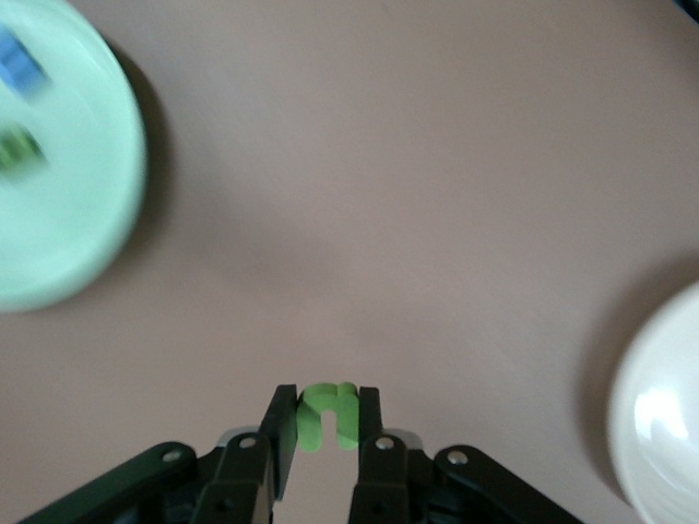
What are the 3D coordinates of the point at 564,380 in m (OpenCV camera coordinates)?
(0.143, 0.077, 0.285)

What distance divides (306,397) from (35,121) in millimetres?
272

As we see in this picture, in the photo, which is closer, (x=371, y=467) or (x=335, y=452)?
(x=371, y=467)

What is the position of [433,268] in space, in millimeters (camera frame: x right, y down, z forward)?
(53, 1, 282)

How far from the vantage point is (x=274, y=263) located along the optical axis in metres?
0.286

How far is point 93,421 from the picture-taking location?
0.300 m

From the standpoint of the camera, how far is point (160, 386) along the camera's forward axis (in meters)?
0.296

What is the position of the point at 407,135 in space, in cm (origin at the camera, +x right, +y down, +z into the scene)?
(3.6, -8.5, 27.6)

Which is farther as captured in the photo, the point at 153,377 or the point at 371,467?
the point at 153,377

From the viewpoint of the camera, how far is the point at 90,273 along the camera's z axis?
28.3cm

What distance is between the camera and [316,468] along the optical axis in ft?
0.973

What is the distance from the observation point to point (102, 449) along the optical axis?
0.988ft

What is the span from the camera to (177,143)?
0.923 ft

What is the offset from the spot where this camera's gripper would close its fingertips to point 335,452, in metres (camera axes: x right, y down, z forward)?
(-0.002, 0.068, 0.131)

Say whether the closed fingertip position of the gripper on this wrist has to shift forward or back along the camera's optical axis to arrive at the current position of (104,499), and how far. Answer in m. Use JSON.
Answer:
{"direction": "back", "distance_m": 0.072}

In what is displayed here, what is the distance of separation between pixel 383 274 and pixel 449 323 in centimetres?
5.5

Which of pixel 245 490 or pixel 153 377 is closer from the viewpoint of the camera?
pixel 245 490

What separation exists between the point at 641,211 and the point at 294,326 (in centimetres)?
24.2

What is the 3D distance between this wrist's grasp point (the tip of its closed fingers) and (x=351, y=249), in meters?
0.140

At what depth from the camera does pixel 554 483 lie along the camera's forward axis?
0.955ft

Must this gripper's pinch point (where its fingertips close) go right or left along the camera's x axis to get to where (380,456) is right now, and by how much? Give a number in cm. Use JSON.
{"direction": "right", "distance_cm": 1.8}

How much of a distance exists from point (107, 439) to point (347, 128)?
0.906 feet

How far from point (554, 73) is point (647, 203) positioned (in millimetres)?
104

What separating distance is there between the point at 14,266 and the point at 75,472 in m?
0.152

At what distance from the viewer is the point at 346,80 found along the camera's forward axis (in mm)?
275
